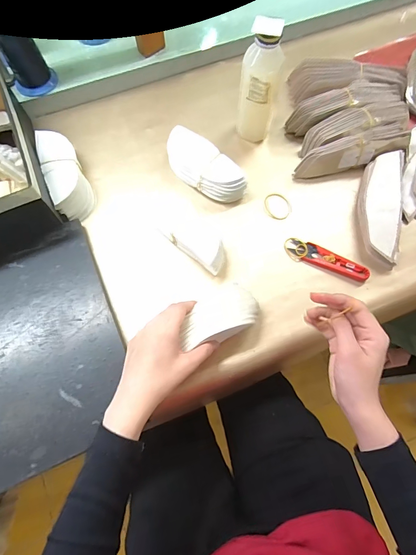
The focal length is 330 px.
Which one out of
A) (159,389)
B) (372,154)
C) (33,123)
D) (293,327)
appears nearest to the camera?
(159,389)

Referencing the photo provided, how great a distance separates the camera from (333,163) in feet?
1.664

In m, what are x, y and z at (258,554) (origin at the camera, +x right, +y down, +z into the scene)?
(0.060, 0.331, 0.392)

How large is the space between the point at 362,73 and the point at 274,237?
30.7 centimetres

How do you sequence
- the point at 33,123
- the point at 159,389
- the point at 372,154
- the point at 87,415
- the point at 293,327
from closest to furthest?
the point at 159,389, the point at 87,415, the point at 293,327, the point at 372,154, the point at 33,123

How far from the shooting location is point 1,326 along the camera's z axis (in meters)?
0.426

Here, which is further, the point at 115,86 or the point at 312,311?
the point at 115,86

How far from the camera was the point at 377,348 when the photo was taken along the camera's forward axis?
359 mm

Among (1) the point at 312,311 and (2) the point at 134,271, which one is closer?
(1) the point at 312,311

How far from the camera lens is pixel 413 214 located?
0.494 meters

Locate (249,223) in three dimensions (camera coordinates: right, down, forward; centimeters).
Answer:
(6.4, -8.3, 50.3)

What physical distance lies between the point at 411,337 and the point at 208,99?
1.906 feet

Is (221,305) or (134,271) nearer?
(221,305)

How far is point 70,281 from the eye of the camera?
0.450m

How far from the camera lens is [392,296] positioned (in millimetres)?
465

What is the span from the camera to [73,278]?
450 mm

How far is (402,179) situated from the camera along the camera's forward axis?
507mm

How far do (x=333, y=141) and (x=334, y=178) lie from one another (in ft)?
0.195

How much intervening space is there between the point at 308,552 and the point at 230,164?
50.4 cm

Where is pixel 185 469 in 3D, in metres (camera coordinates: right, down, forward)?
(-0.034, 0.282, 0.483)

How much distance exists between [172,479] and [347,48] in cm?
84.7

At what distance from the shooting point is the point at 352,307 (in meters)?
0.373

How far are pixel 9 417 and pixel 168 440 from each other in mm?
225
